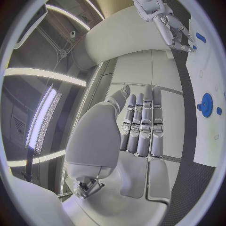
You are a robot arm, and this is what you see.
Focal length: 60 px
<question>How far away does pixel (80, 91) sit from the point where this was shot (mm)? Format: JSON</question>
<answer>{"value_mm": 1494}</answer>
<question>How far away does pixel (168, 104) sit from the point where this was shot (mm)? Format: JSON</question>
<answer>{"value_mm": 821}</answer>
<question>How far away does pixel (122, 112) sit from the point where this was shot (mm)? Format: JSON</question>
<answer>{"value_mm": 1012}</answer>
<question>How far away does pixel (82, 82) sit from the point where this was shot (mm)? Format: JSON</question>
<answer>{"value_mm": 1208}</answer>
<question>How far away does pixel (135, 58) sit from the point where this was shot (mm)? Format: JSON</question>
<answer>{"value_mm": 1253}</answer>
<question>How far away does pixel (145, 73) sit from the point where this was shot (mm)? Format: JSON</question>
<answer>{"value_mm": 1068}</answer>
